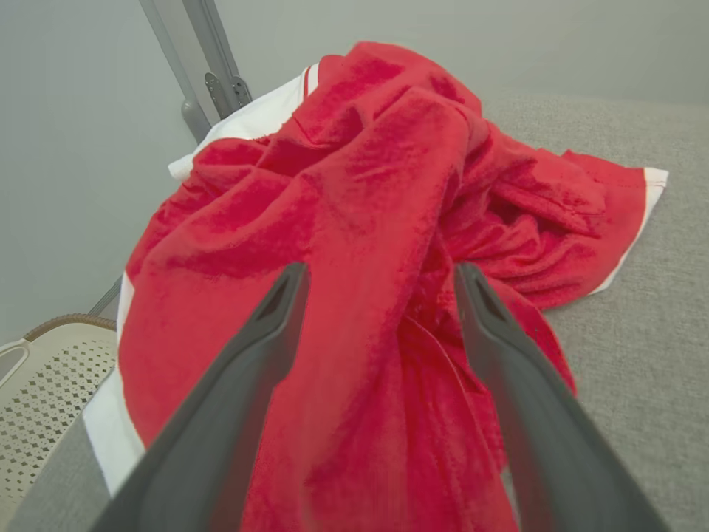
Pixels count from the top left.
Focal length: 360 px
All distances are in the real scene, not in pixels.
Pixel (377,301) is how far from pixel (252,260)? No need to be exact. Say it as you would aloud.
Three inches
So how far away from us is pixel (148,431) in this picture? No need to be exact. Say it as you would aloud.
Six inches
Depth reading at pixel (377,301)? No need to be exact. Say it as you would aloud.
Four inches
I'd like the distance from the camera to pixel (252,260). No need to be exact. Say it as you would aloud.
Six inches
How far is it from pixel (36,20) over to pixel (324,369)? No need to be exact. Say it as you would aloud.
Twenty-four inches
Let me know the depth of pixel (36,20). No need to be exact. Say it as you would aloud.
Seventeen inches
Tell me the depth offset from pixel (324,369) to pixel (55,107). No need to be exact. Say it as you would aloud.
Fourteen inches
